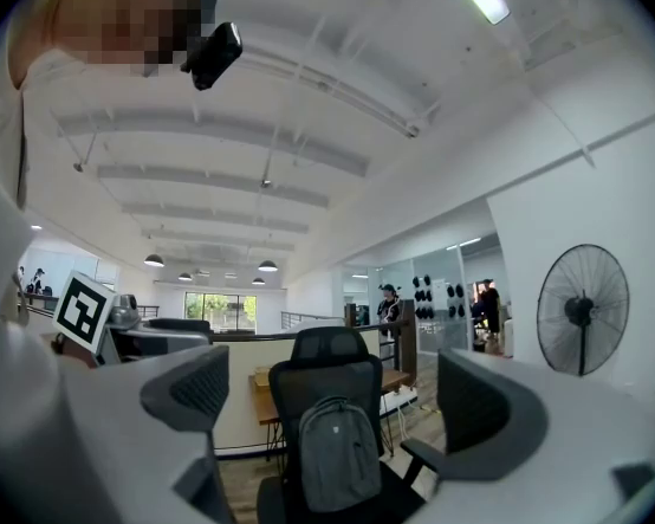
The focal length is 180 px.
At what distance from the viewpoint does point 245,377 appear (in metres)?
1.14

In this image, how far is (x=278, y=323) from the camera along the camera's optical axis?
6.56m

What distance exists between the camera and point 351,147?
2.57 meters

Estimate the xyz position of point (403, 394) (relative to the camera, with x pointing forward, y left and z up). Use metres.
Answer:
(1.832, -0.945, -1.657)

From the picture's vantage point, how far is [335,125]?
7.105 ft

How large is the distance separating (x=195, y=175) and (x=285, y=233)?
10.031ft

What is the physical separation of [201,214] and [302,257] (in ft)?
10.66

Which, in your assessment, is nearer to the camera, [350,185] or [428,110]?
[428,110]

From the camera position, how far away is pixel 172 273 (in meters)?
5.59

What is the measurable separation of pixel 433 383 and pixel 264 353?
251.9 cm

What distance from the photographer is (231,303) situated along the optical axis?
19.830 ft

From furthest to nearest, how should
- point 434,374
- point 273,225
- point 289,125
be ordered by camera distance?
point 273,225, point 434,374, point 289,125

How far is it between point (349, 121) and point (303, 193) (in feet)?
6.73

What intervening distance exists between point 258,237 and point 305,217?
1.91m

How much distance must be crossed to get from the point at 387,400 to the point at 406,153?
3263mm

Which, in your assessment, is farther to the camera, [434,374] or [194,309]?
[194,309]

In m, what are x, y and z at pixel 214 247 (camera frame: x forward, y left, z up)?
(5.914, 4.124, 0.513)

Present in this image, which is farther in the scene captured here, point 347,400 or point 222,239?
point 222,239

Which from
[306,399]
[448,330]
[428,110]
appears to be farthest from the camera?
[448,330]

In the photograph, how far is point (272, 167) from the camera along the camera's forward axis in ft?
9.79

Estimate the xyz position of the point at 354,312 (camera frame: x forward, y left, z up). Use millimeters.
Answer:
(3346, -510, -980)

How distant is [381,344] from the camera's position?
1815 mm

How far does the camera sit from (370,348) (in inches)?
67.06
